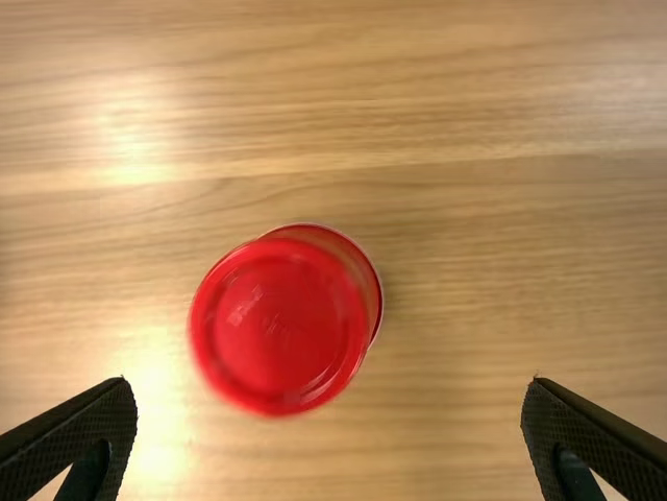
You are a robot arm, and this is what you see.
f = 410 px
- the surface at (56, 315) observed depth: 0.256 m
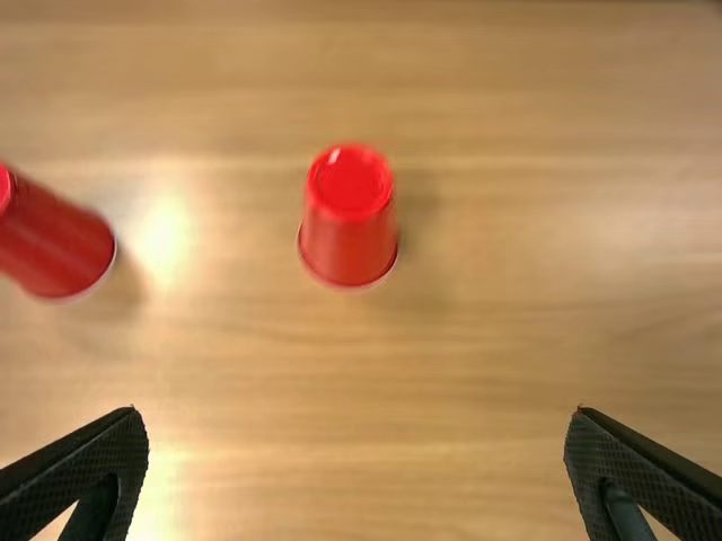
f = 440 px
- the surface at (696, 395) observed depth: 0.390 m
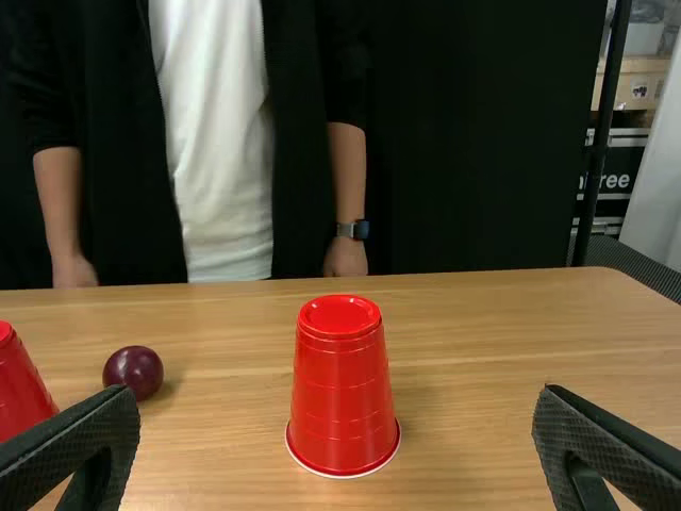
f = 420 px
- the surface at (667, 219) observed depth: 1.824 m
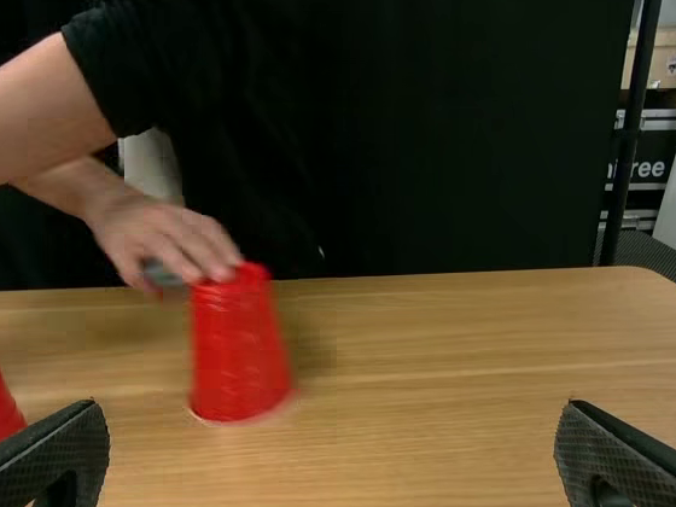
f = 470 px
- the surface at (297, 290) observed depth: 0.617 m
